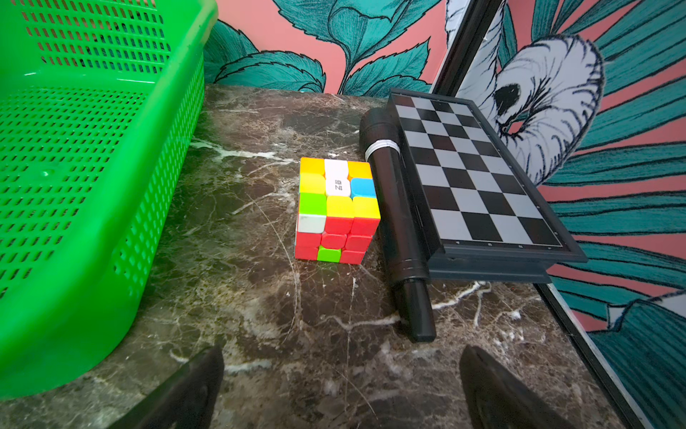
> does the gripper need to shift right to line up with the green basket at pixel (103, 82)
Nope
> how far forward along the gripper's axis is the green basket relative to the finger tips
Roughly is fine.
10 in
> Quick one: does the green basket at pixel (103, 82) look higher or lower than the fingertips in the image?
Higher
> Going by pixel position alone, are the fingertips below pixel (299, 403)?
Nope
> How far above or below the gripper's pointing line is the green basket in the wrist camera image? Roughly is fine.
Up 4 in
